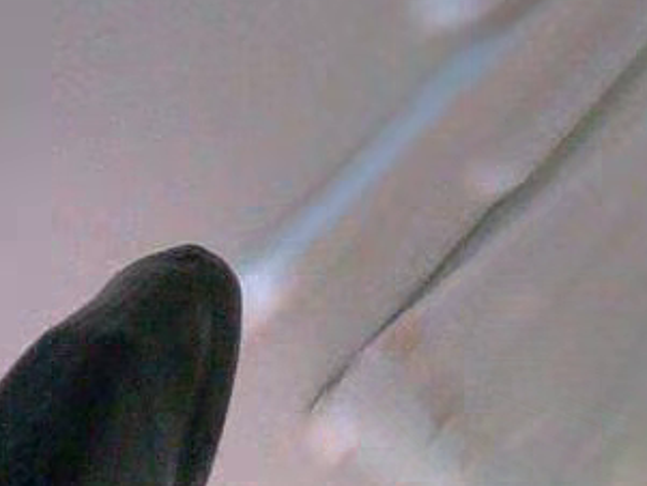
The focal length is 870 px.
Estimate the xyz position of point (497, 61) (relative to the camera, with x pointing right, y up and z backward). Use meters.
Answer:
(0.054, 0.056, -0.261)

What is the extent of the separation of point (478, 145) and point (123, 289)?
0.639 ft

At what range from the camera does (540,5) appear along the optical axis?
26.7 centimetres

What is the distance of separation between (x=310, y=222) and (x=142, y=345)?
15.5cm

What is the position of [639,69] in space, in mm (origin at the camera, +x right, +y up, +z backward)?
(119, 65, -313)

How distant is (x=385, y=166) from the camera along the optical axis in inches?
9.68

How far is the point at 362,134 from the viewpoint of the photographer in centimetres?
23.7

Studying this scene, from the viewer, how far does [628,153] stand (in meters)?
0.325

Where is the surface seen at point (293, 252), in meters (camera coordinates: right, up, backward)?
(-0.007, -0.003, -0.233)

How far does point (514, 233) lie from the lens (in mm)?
291

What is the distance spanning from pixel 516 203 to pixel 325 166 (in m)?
0.085

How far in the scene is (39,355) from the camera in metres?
0.075

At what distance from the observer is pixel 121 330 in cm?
7.9

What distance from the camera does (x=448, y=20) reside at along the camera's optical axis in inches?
9.59

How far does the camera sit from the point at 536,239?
300 mm
